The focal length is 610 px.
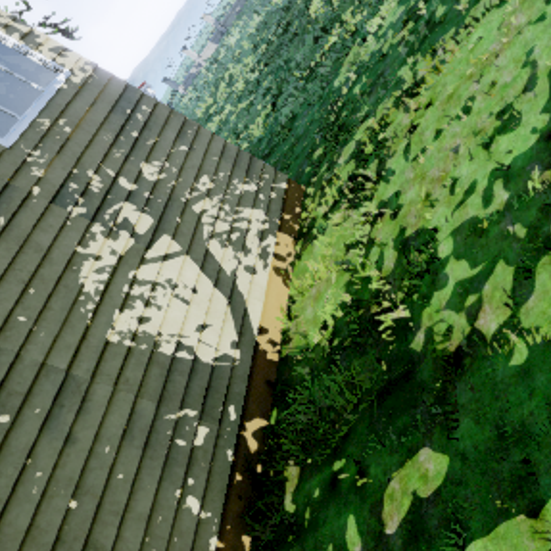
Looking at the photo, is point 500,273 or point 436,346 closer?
point 500,273

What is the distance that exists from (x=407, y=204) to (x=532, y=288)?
2791 mm

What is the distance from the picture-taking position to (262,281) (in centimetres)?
922

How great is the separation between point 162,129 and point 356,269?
4.23m

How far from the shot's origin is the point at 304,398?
7.22 meters

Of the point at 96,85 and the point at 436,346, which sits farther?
the point at 96,85

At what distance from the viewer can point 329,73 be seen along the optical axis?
13512 mm

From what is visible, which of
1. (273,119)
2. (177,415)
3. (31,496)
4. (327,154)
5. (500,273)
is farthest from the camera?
(273,119)

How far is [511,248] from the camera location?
5050mm

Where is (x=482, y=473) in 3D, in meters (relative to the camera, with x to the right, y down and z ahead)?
(1.49, 1.38, 4.32)

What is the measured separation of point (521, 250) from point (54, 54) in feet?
25.3

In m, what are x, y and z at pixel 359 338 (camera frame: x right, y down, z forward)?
(0.88, 0.61, 6.17)

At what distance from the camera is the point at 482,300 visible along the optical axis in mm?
5119

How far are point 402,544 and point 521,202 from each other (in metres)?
2.95

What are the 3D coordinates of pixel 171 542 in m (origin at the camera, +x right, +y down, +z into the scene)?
(-0.91, 2.54, 6.61)

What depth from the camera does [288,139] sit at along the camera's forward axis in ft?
45.8

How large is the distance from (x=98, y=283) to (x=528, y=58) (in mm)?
5581

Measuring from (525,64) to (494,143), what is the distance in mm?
1027

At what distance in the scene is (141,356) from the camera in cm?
755

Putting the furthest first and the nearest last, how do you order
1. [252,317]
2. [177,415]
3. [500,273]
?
[252,317], [177,415], [500,273]

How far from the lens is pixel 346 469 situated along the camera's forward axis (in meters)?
5.93

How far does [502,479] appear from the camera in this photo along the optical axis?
163 inches

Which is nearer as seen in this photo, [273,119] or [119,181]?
[119,181]
